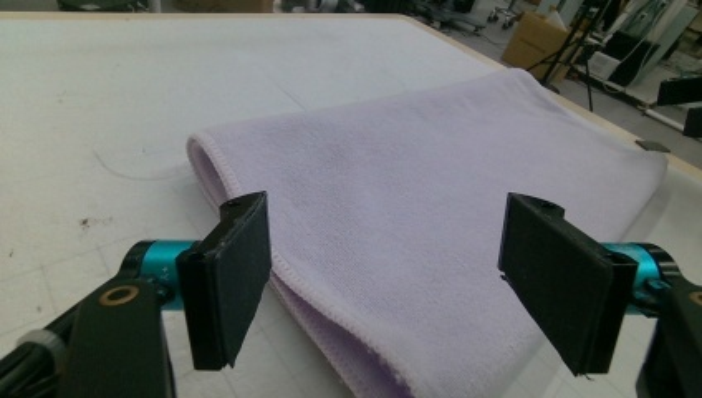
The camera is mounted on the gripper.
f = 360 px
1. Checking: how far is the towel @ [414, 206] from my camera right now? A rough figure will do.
0.21 meters
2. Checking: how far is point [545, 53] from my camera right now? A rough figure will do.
2.50 meters
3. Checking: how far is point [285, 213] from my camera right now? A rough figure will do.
0.18 meters
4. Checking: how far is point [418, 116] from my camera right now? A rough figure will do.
0.28 meters
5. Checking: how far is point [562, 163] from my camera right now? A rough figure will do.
0.31 meters
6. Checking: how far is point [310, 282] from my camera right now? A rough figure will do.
0.15 meters
